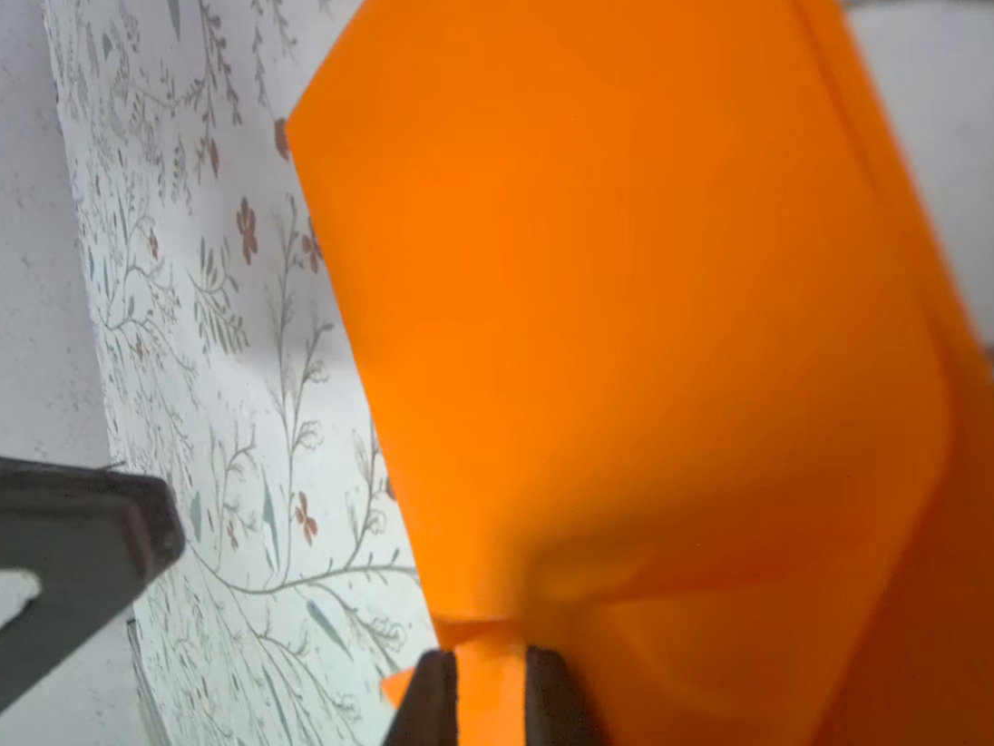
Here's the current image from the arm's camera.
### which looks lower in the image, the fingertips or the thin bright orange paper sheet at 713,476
the fingertips

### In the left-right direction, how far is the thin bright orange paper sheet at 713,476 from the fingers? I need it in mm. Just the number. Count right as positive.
+25

